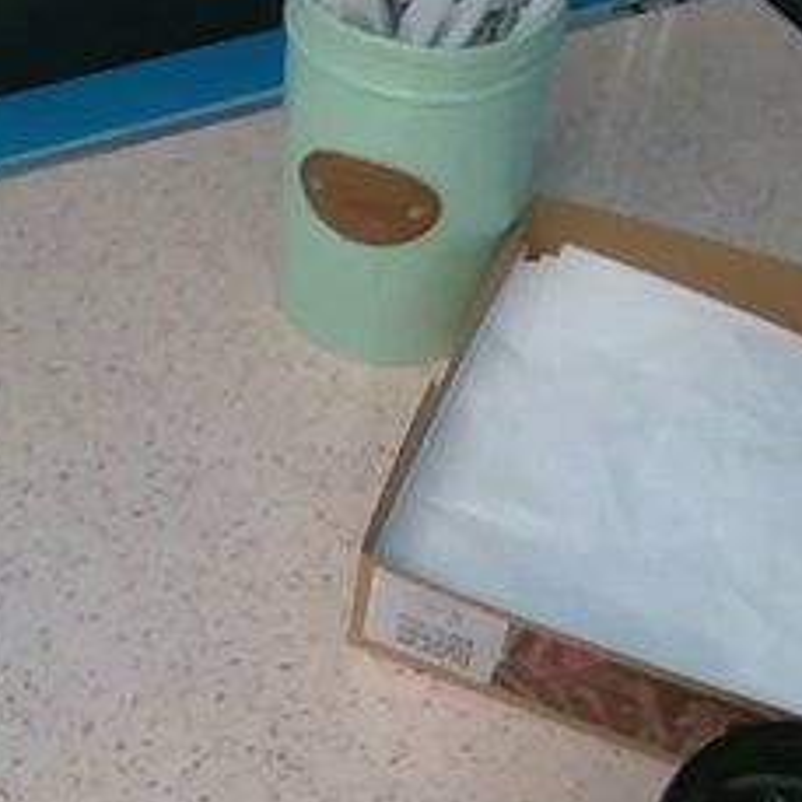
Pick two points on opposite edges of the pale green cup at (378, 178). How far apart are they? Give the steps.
Actual size ~ 10.1 cm
Edge pixels: (283, 168), (531, 194)
Apparent size = sqrt((531 - 283)**2 + (194 - 168)**2) = 249 px
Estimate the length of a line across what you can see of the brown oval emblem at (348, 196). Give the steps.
Actual size ~ 5.5 cm
Edge pixels: (303, 181), (432, 224)
Apparent size = sqrt((432 - 303)**2 + (224 - 181)**2) = 136 px
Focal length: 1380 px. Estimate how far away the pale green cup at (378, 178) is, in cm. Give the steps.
Distance from the camera = focal length * actual size / apparent size = 1380 * 10.1 / 249 = 56.0 cm
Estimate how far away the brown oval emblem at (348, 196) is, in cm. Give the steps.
Distance from the camera = focal length * actual size / apparent size = 1380 * 5.5 / 136 = 55.8 cm
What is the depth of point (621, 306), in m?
0.587
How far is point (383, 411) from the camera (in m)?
0.587
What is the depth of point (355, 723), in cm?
49.7
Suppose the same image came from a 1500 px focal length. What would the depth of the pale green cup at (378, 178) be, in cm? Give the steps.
Distance from the camera = focal length * actual size / apparent size = 1500 * 10.1 / 249 = 60.8 cm
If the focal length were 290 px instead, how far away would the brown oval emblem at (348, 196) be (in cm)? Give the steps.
Distance from the camera = focal length * actual size / apparent size = 290 * 5.5 / 136 = 11.7 cm
